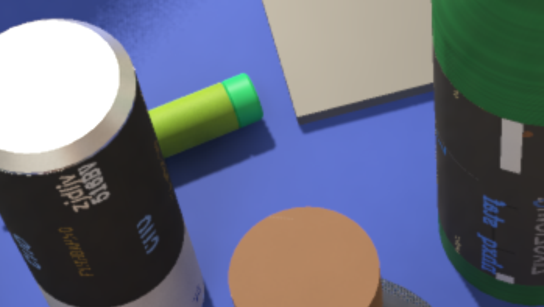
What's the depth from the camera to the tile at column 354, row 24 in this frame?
about 0.574 meters

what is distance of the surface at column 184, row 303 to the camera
about 0.497 meters

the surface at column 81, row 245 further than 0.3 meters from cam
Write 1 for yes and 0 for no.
1

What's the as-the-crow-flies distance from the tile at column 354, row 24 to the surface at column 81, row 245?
about 0.181 meters

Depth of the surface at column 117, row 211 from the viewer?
about 0.430 meters

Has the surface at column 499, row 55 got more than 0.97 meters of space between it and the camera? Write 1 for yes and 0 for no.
0

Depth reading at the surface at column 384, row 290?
about 0.322 meters

